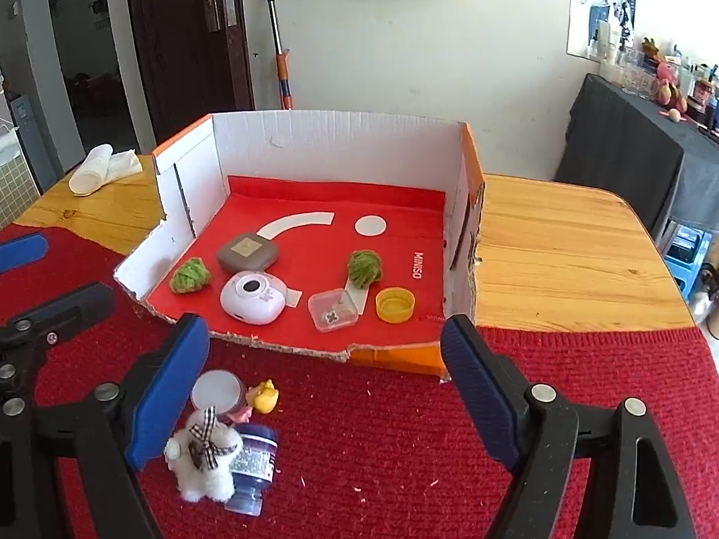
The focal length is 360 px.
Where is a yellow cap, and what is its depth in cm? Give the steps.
Pixel: (394, 302)
Opposite edges: (376, 305), (414, 305)
Size in pixels = 414 - 376 = 38 px
True size ≈ 3.0 cm
Distance from the camera = focal length * true size / size in pixels = 360 * 3.0 / 38 = 28.4 cm
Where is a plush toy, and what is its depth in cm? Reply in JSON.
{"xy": [202, 451], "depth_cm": 16.9}
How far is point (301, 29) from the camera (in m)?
1.23
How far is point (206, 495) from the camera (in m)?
0.17
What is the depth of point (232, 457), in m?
0.17
